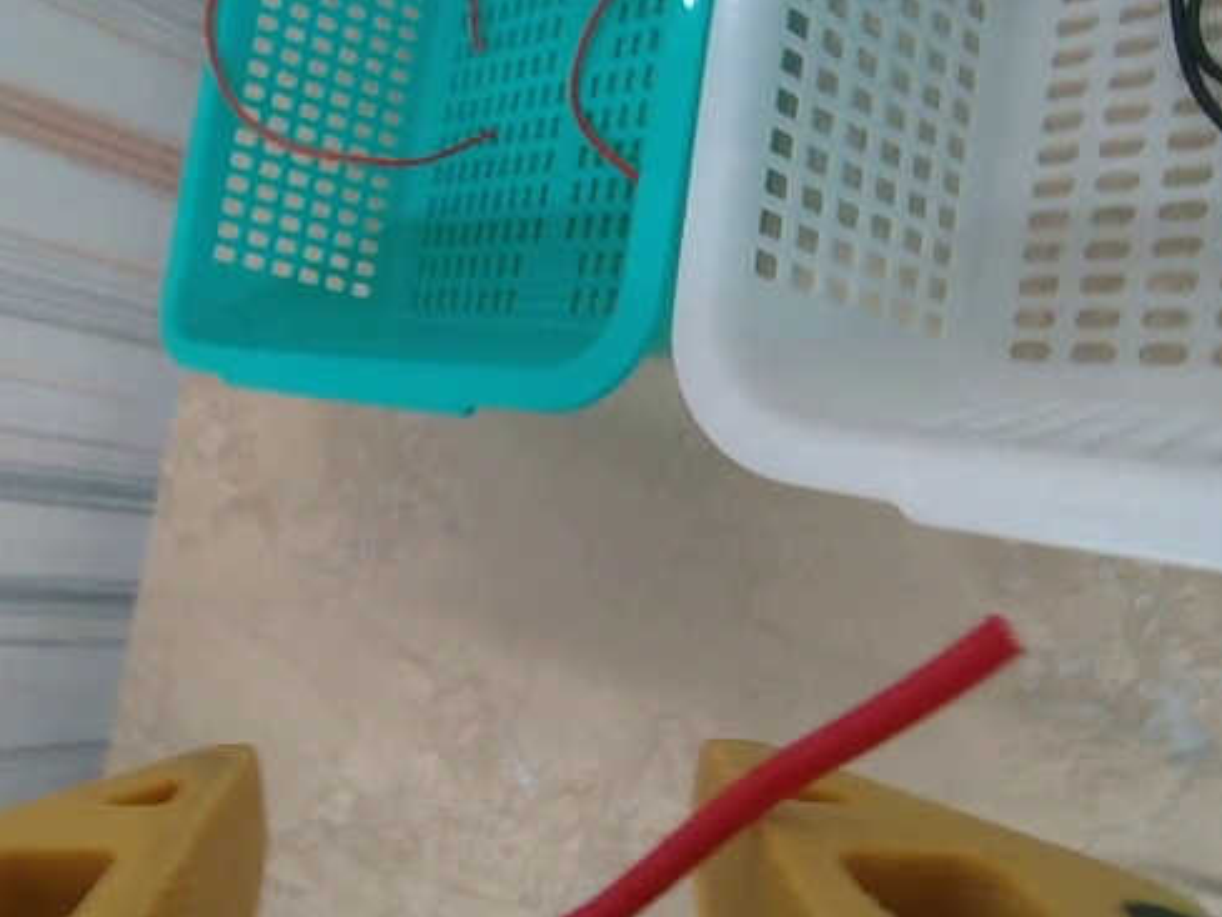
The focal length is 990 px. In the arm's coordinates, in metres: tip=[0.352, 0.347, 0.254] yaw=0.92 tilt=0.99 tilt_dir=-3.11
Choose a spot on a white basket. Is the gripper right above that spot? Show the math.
White basket: pixel (982, 301)
Spot straight below the gripper: (1105, 718)
Offset right in the image ~ -0.013 m
Offset up in the image ~ 0.117 m
Image right, in the arm's axes = (cos(yaw), sin(yaw)) = (cos(0.92), sin(0.92)) = (0.606, 0.796)
Image up, in the arm's axes = (-sin(yaw), cos(yaw)) = (-0.796, 0.606)
Move = offset right * image right + offset up * image up = -0.013 * (0.606, 0.796) + 0.117 * (-0.796, 0.606) = (-0.101, 0.061) m
Target = tip + move = (0.352, 0.347) + (-0.101, 0.061) = (0.251, 0.408) m
Length of the move = sqrt((-0.101)**2 + 0.061**2) = 0.118 m
Lined up (within 0.02 m)? 0.118 >= 0.02, so no
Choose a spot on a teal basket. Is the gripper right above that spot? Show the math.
Teal basket: pixel (497, 276)
Spot straight below the gripper: (1105, 718)
Offset right in the image ~ -0.208 m
Offset up in the image ~ 0.181 m
Image right, in the arm's axes = (cos(yaw), sin(yaw)) = (cos(0.92), sin(0.92)) = (0.606, 0.796)
Image up, in the arm's axes = (-sin(yaw), cos(yaw)) = (-0.796, 0.606)
Move = offset right * image right + offset up * image up = -0.208 * (0.606, 0.796) + 0.181 * (-0.796, 0.606) = (-0.270, -0.056) m
Target = tip + move = (0.352, 0.347) + (-0.270, -0.056) = (0.082, 0.291) m
Length of the move = sqrt((-0.270)**2 + (-0.056)**2) = 0.276 m
Lined up (within 0.02 m)? 0.276 >= 0.02, so no
